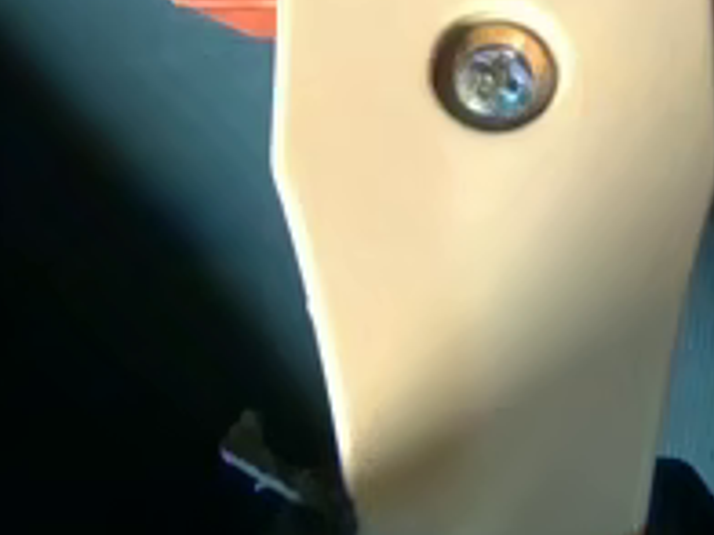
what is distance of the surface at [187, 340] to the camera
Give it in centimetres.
16.0
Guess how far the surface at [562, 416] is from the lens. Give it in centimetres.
8.1
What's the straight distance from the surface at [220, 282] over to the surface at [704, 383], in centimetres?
6.2
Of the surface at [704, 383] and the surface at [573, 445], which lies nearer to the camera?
surface at [573, 445]
